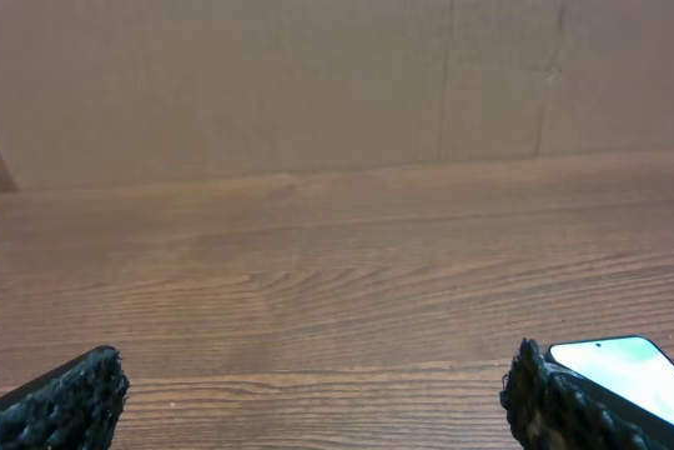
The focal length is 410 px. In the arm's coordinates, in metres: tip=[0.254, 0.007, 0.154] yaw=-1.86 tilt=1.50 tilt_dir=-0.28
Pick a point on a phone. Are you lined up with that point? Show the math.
Phone: at (623, 363)
Spot straight below the gripper: below the image
Gap right in the image ~ 0.194 m
Gap up in the image ~ 0.123 m
Image right, in the arm's axes = (cos(yaw), sin(yaw)) = (cos(-1.86), sin(-1.86)) = (-0.285, -0.958)
Image up, in the arm's axes = (-sin(yaw), cos(yaw)) = (0.958, -0.285)
Move = gap right * image right + gap up * image up = 0.194 * (-0.285, -0.958) + 0.123 * (0.958, -0.285) = (0.063, -0.221) m
Target = tip + move = (0.254, 0.007) + (0.063, -0.221) = (0.317, -0.214) m
Length of the move = sqrt(0.063**2 + (-0.221)**2) = 0.230 m
Lined up (within 0.02 m)? 0.230 >= 0.02, so no
